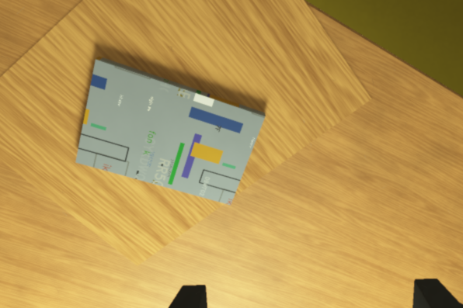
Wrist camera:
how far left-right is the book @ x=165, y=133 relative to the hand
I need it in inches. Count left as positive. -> +5.4
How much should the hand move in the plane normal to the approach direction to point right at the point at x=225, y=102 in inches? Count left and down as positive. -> (+2.8, -2.0)
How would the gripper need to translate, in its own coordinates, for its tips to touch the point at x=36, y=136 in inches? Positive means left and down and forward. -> (+10.8, -0.6, +11.2)
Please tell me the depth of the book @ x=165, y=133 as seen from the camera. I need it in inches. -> 16.8
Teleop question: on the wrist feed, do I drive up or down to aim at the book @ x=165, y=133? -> up
